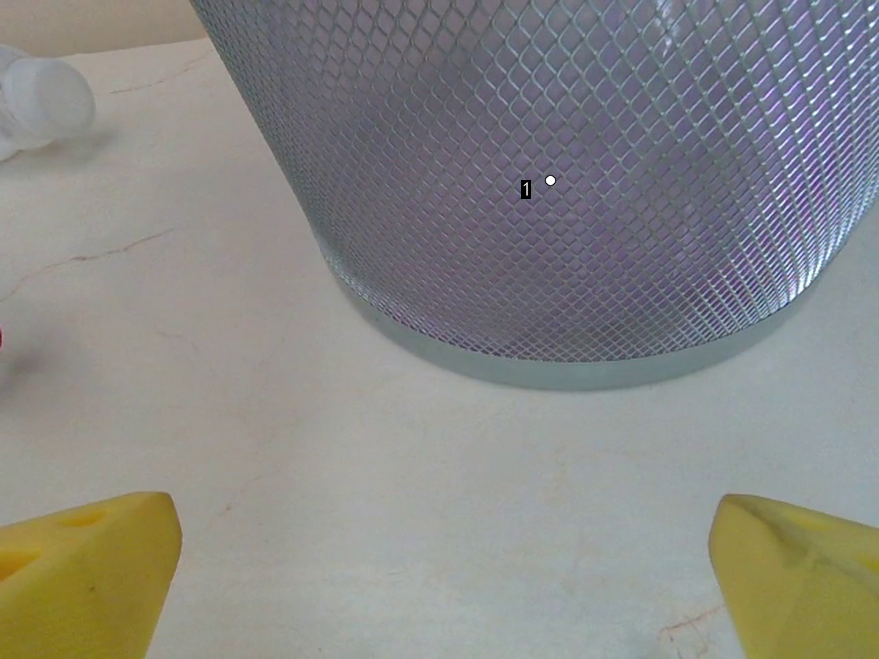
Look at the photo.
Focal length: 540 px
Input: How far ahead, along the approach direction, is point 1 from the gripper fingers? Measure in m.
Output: Roughly 0.037 m.
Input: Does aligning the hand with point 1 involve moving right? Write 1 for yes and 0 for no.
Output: 1
